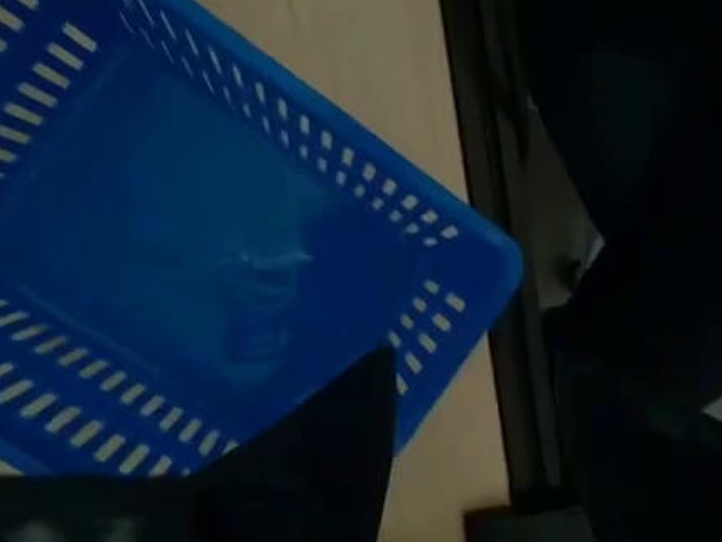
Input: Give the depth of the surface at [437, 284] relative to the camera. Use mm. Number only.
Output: 181
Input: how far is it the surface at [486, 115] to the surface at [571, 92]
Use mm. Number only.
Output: 31
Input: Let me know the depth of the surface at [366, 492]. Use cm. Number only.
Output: 7.8
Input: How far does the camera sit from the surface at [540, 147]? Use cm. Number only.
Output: 19.2
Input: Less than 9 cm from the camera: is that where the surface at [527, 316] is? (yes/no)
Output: No.
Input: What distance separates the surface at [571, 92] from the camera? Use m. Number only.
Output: 0.187
